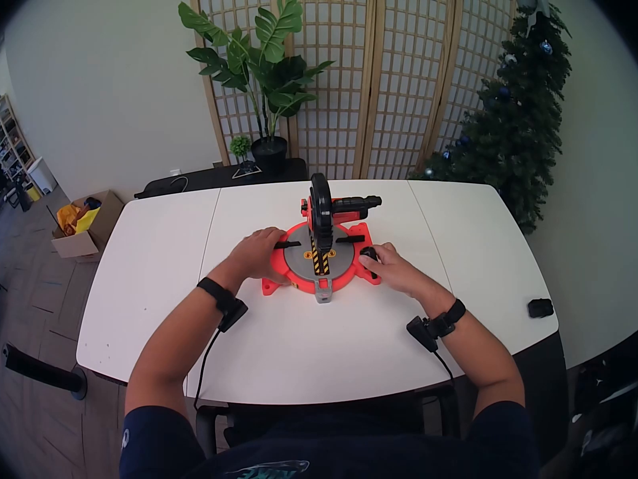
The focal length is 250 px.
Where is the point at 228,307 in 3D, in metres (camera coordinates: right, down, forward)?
(-0.150, 0.112, 0.375)

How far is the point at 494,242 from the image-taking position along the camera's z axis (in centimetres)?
58.6

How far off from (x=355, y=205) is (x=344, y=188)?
13.65 inches

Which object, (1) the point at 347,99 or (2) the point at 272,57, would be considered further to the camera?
(1) the point at 347,99

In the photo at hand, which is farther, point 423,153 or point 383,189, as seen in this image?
point 423,153

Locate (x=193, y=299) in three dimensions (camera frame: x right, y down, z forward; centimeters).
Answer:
(-19.4, 9.2, 33.7)

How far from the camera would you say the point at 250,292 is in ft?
1.69

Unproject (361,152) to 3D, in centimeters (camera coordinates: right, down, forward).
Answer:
(24.0, -49.1, 130.9)

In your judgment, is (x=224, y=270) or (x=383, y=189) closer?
(x=224, y=270)

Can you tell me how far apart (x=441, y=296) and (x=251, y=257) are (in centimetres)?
33.5

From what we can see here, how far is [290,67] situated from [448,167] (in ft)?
2.94

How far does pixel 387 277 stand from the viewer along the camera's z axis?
399mm

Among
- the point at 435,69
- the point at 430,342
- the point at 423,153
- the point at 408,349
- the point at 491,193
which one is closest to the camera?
the point at 430,342

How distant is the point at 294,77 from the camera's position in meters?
0.93

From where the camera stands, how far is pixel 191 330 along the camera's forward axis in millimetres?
307

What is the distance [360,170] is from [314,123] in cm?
41.2

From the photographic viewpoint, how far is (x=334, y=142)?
1.26m

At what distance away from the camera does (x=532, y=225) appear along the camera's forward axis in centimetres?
93.9

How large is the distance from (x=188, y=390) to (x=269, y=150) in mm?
1055

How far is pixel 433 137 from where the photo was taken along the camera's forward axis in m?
1.24

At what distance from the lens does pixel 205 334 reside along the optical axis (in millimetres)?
330

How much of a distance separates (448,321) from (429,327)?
4.2 centimetres

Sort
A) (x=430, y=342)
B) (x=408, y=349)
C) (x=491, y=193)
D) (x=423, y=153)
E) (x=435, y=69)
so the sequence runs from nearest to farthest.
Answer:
(x=430, y=342)
(x=408, y=349)
(x=491, y=193)
(x=435, y=69)
(x=423, y=153)
